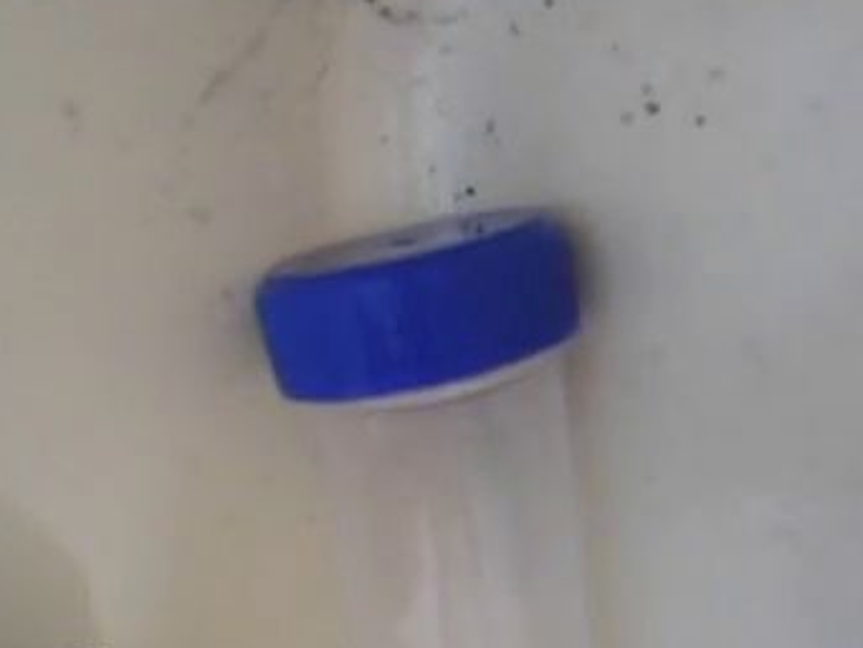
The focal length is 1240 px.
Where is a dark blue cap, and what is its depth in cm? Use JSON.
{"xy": [431, 305], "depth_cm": 10.5}
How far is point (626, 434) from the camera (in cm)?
12.9
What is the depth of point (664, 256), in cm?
12.2
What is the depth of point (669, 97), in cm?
11.8
